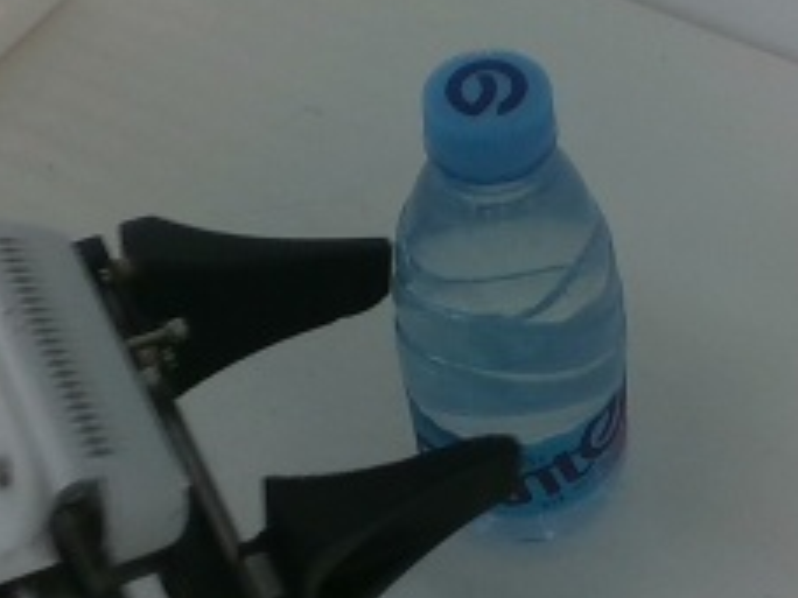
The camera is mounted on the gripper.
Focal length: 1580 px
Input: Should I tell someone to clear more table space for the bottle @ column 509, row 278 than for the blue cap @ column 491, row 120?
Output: yes
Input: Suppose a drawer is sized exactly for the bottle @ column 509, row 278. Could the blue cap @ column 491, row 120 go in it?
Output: yes
